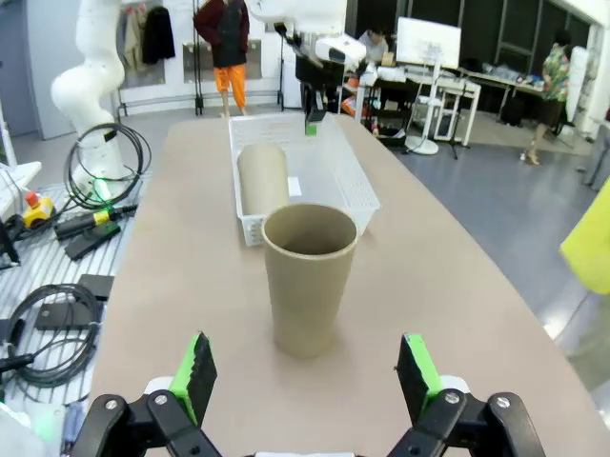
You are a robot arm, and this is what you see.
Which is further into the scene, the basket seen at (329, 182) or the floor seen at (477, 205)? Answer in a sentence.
In this photo, of the basket seen at (329, 182) and the floor seen at (477, 205), the more distant one is the floor.
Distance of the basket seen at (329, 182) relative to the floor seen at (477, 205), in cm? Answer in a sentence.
Measured in 3D, the distance from the floor seen at (477, 205) to the basket seen at (329, 182) is 217.4 cm.
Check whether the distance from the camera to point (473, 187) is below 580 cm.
Yep.
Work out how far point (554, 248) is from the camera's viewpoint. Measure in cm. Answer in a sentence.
The camera is separated from point (554, 248) by 207.2 cm.
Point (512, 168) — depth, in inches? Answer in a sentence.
Looking through the camera, point (512, 168) is about 123.4 in away.
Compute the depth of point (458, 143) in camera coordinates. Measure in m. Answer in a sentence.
Measured from the camera, point (458, 143) is 3.495 m away.
